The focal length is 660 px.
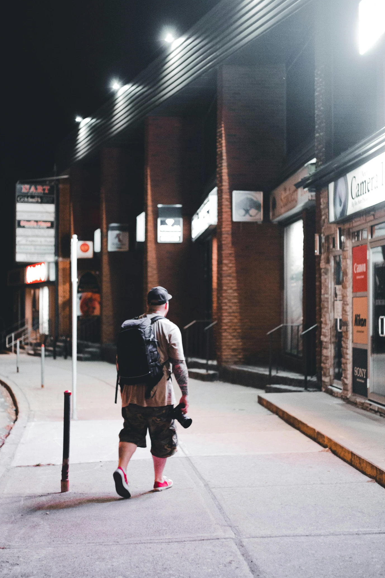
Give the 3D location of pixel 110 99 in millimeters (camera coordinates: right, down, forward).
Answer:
(-3112, -7145, 25019)

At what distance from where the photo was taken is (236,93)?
54.6 feet

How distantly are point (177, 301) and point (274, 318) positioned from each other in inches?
228

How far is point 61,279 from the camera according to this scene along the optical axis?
105ft

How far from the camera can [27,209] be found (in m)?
28.2

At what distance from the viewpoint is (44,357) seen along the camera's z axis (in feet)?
92.4

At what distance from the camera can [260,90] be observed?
54.6ft

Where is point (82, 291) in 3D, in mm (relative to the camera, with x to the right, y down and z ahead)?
(-5087, 122, 30450)

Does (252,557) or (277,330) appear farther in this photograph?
(277,330)

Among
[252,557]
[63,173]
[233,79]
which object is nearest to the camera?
[252,557]

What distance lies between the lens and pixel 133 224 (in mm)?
26553

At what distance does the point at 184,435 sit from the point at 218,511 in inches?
137

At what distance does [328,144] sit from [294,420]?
5063 millimetres

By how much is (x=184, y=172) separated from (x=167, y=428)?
54.9 feet

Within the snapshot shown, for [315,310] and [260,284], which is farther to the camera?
[260,284]

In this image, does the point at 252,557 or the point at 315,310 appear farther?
the point at 315,310

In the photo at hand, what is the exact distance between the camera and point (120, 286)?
26.9 m

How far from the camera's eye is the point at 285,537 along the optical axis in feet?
15.6

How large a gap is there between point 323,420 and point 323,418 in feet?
0.71

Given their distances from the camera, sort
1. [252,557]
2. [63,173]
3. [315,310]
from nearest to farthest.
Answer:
[252,557], [315,310], [63,173]

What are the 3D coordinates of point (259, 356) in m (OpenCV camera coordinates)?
(1.72, 1.71, 16.90)

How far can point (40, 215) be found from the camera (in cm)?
2816

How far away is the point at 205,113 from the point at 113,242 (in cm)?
724
